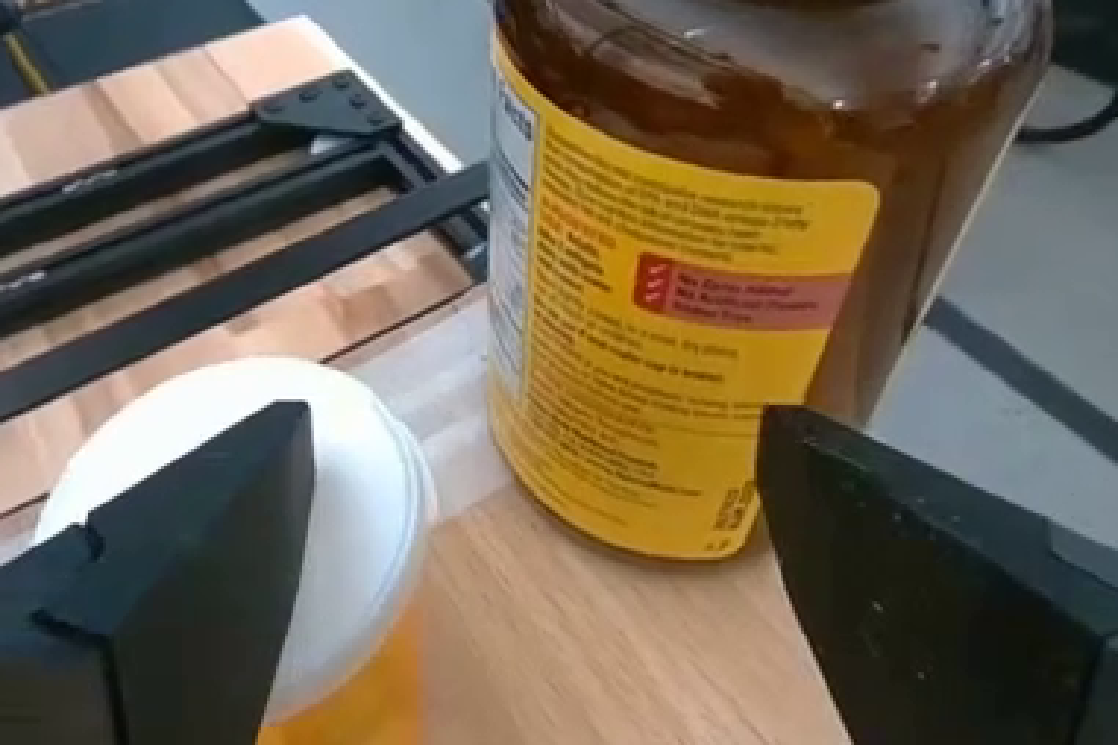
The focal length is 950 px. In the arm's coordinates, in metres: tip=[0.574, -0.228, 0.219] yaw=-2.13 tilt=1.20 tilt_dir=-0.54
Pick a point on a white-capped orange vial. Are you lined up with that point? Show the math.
White-capped orange vial: at (359, 549)
Spot straight below the gripper: (538, 712)
Error right in the picture ≈ -0.021 m
Error up in the picture ≈ -0.013 m, ignoring height (the point only appears above the landing spot because of the viewpoint)
Picture right, in the arm's axes = (cos(yaw), sin(yaw)) = (cos(-2.13), sin(-2.13)) = (-0.531, -0.848)
Picture up, in the arm's axes = (-sin(yaw), cos(yaw)) = (0.848, -0.531)
Move = error right × picture right + error up × picture up = -0.021 × (-0.531, -0.848) + (-0.013) × (0.848, -0.531) = (0.000, 0.025) m
New position = tip + move = (0.574, -0.228) + (0.000, 0.025) = (0.574, -0.203) m
Distance to move = √(0.000² + 0.025²) = 0.025 m
Lined up (within 0.02 m)? 0.025 ≥ 0.02, so no
